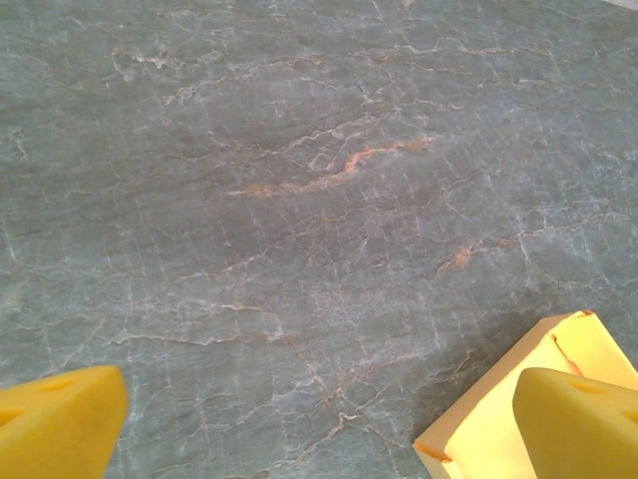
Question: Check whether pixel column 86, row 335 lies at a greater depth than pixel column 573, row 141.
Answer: no

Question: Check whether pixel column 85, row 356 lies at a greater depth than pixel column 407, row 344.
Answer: no

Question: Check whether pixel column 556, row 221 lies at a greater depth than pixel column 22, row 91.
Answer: yes

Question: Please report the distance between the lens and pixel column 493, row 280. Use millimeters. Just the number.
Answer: 309

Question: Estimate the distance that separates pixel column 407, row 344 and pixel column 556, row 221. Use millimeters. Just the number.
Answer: 188

